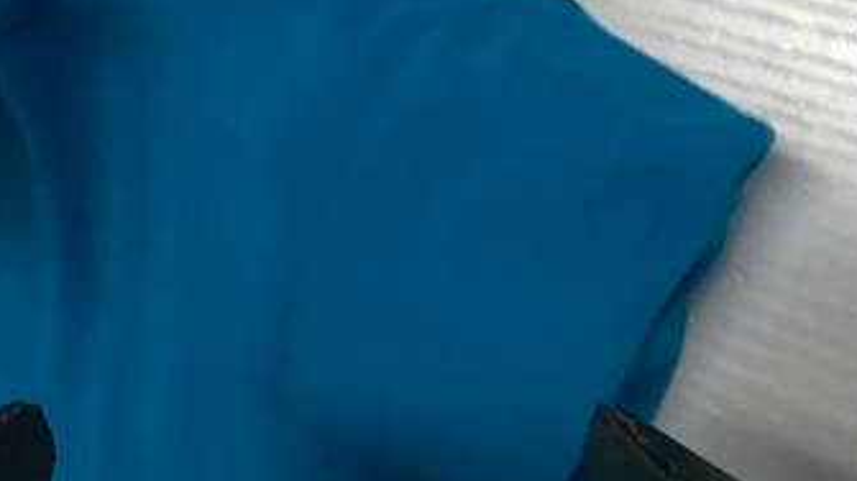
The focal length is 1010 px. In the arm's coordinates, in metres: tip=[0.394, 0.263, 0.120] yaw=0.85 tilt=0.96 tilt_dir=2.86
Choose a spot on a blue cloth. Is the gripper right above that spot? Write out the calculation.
Blue cloth: pixel (282, 193)
Where the gripper would land: (499, 383)
Error right in the picture ≈ -0.055 m
Error up in the picture ≈ 0.040 m
Picture right, in the arm's axes = (cos(yaw), sin(yaw)) = (cos(0.85), sin(0.85)) = (0.660, 0.751)
Picture up, in the arm's axes = (-sin(yaw), cos(yaw)) = (-0.751, 0.660)
Move = error right × picture right + error up × picture up = -0.055 × (0.660, 0.751) + 0.040 × (-0.751, 0.660) = (-0.066, -0.015) m
New position = tip + move = (0.394, 0.263) + (-0.066, -0.015) = (0.328, 0.248) m
Length of the move = √((-0.066)² + (-0.015)²) = 0.068 m
Lined up (within 0.02 m)? 0.068 ≥ 0.02, so no
